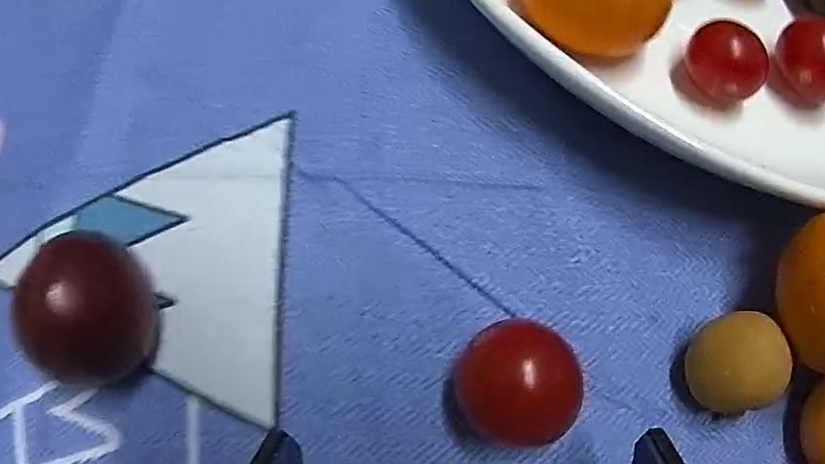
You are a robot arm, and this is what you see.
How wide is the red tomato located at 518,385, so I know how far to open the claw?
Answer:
Measured across, the red tomato located at 518,385 comes to 30 mm.
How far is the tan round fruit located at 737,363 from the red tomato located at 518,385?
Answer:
The vector from the tan round fruit located at 737,363 to the red tomato located at 518,385 has a length of 58 mm.
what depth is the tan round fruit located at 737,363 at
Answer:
The tan round fruit located at 737,363 is at a depth of 138 mm.
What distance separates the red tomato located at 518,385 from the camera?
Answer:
The camera depth at the red tomato located at 518,385 is 128 mm.
